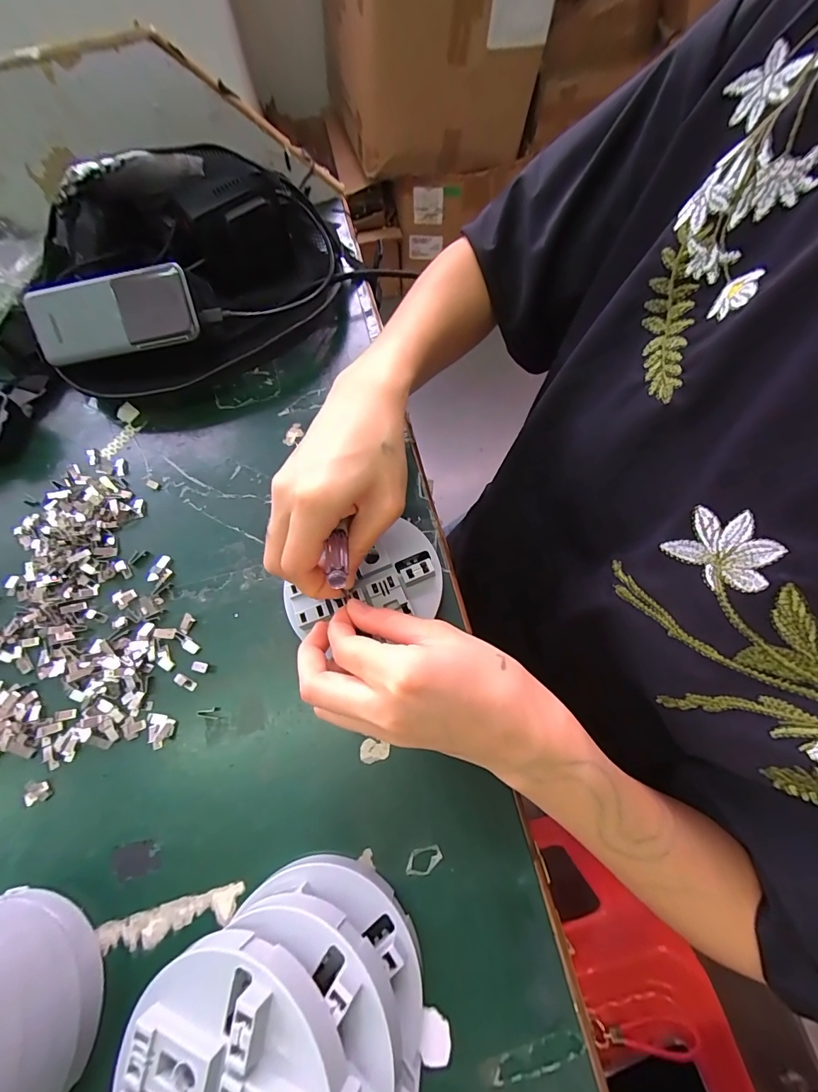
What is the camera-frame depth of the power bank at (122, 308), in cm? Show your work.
Edge pixels: (32, 331), (192, 298)
Real size parallel to the image plane ~ 12.7 cm
Apparent size = sqrt((192 - 32)**2 + (331 - 298)**2) = 163 px
Focal length ~ 420 px
Depth = focal length * real size / apparent size = 420 * 12.7 / 163 = 32.7 cm
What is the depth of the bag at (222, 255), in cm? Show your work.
Edge pixels: (27, 293), (339, 293)
Real size parallel to the image plane ~ 25.8 cm
Apparent size = 339 - 27 = 312 px
Depth = focal length * real size / apparent size = 420 * 25.8 / 312 = 34.7 cm
